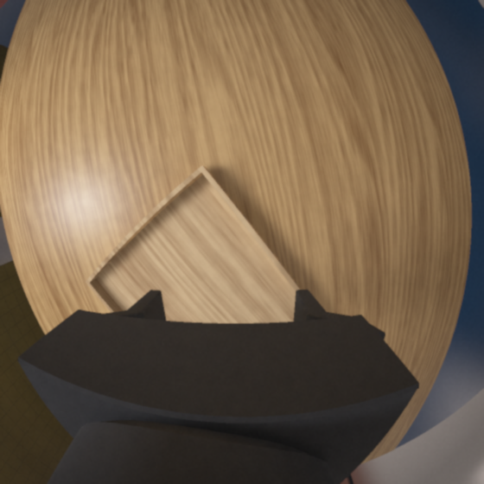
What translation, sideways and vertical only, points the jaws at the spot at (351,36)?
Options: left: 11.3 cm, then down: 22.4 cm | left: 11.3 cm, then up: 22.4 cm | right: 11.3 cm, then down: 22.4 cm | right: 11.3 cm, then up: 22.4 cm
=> right: 11.3 cm, then up: 22.4 cm
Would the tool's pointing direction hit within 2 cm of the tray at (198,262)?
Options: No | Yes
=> No
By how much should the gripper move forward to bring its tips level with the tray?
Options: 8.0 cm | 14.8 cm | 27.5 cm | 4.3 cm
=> 8.0 cm
